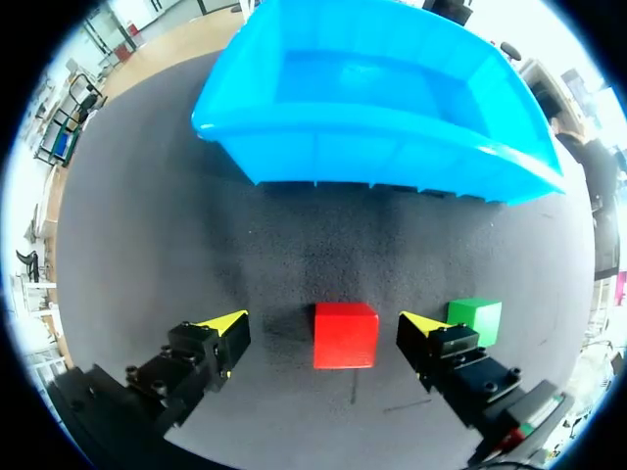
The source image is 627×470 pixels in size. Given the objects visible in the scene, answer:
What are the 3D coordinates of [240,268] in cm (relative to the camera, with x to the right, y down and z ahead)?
(-5.0, 1.8, 11.9)

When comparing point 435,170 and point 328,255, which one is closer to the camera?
point 435,170

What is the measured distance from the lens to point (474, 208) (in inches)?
4.99

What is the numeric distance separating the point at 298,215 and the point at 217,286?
0.224 ft

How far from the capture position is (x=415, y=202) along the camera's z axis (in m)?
0.125

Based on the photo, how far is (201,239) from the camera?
0.119 meters

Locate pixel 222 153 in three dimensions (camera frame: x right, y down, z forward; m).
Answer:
(-0.072, -0.062, 0.126)

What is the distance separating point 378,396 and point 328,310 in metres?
0.083

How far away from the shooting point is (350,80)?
0.429ft

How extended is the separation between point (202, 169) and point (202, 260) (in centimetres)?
6.5

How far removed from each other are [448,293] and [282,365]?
0.120 meters

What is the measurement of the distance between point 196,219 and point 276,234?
0.193 feet

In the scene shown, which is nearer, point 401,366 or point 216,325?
point 216,325

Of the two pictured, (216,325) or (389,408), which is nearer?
(216,325)

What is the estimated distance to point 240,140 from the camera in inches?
2.72

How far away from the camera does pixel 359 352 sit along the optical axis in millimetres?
88

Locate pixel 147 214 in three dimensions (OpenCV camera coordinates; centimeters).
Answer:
(-13.8, -2.0, 11.8)

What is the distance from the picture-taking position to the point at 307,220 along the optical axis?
123mm

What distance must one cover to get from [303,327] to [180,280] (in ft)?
0.290

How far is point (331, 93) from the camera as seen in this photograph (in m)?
0.129

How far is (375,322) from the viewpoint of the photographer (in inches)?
3.56
